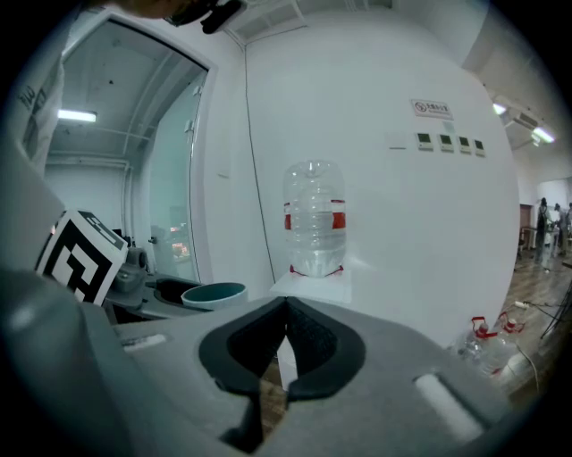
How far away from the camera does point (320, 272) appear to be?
20.13 inches

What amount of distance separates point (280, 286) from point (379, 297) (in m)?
0.536

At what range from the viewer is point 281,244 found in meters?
0.762

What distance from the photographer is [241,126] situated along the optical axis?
0.810m

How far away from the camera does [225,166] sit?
0.837 meters

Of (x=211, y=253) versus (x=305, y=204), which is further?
(x=211, y=253)

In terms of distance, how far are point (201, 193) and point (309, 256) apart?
692 millimetres

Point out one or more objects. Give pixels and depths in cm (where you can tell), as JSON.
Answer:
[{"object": "glass partition", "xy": [135, 178]}, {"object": "cup", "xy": [214, 293], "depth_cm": 17.4}]

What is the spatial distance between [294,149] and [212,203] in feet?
1.907

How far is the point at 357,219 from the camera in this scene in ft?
1.994

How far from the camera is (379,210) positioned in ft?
1.850

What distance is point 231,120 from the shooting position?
0.829 metres

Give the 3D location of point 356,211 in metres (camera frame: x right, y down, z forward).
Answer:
(0.335, -0.084, 0.608)

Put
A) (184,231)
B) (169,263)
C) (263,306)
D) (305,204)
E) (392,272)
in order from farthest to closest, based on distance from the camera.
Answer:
(169,263) > (184,231) > (392,272) > (305,204) > (263,306)

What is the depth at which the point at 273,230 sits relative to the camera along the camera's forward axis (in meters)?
0.774

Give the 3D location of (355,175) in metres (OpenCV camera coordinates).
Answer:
(0.333, -0.259, 0.591)

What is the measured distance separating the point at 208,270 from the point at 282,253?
0.464 m

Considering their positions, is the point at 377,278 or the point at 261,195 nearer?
the point at 377,278
